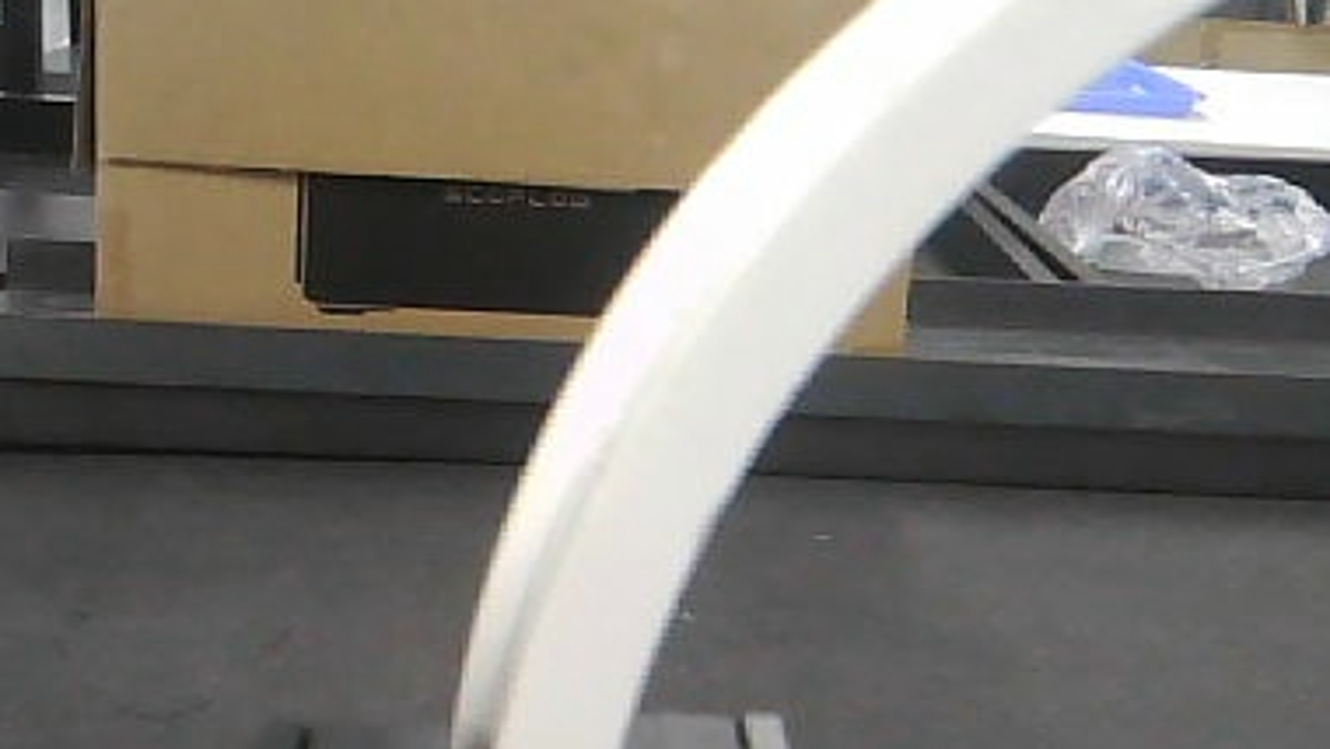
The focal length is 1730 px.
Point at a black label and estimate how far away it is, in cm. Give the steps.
Location: (530, 239)
Edge pixels: (483, 309), (485, 183)
Apparent size = √((485 - 483)² + (309 - 183)²) = 126 px
Physical size ≈ 7.3 cm
Distance = focal length × physical size / apparent size = 1730 × 7.3 / 126 = 100.2 cm
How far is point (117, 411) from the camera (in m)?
0.98
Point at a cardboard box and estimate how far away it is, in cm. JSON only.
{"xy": [425, 54], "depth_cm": 94.8}
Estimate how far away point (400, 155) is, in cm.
96.3
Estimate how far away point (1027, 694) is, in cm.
80.5
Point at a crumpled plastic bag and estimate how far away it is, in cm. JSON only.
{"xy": [1191, 218], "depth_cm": 172.7}
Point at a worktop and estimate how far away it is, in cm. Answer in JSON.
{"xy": [1230, 733], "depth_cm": 78.5}
